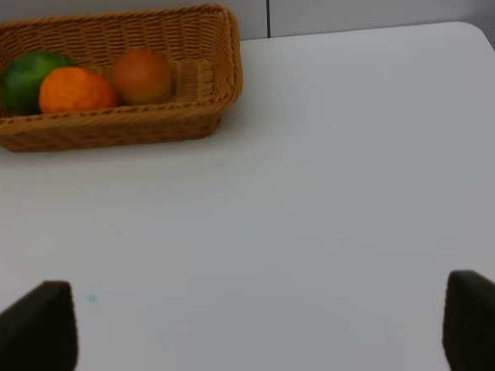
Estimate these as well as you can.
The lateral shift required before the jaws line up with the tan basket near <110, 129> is 12.4 cm left.
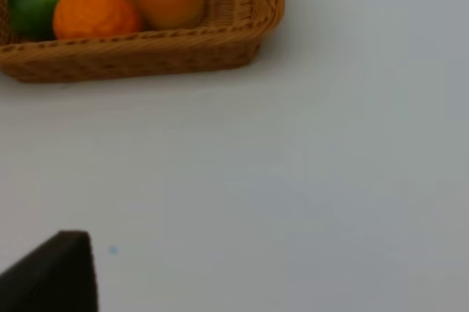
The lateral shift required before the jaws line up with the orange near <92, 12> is 15.5 cm left.
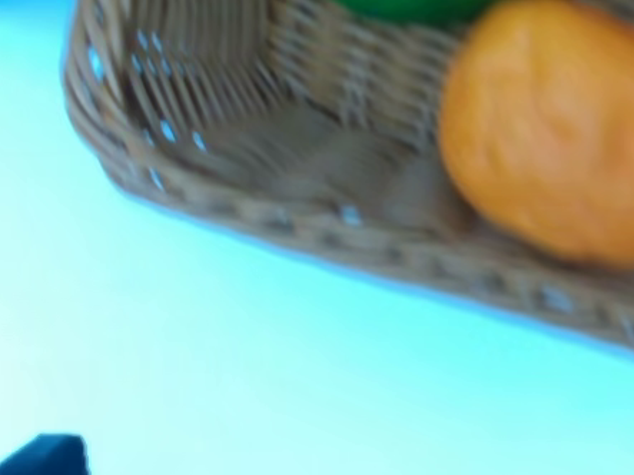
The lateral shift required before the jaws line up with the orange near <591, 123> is 4.7 cm right.
